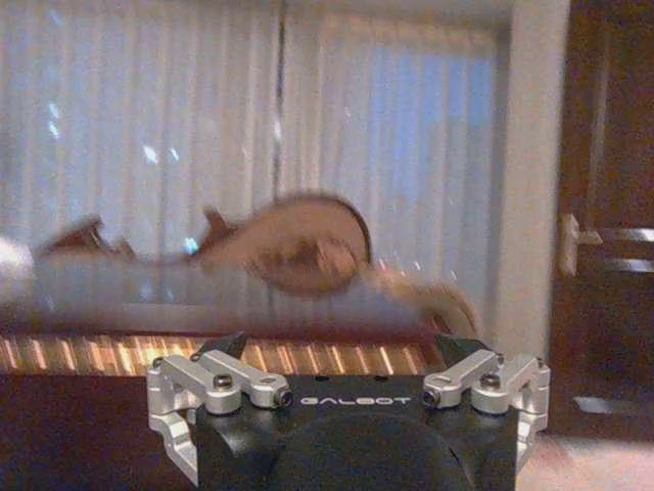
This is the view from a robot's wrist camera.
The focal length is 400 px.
### Depth to point 229,40, please. Give it in feet.
approximately 8.3 ft

### In this image, is point 187,157 over 6 ft away from the camera? Answer yes or no.
yes

### What's the depth to point 233,74 in feet?
approximately 8.3 ft

### How far away from the viewer does point 235,203 sit in feet?
approximately 8.4 ft

### For this image, is point 250,175 less than 3 ft away from the camera? Answer yes or no.
no

### depth of point 372,86
Give it in feet.
approximately 8.6 ft

### Point 425,125 — depth in feet?
approximately 8.8 ft

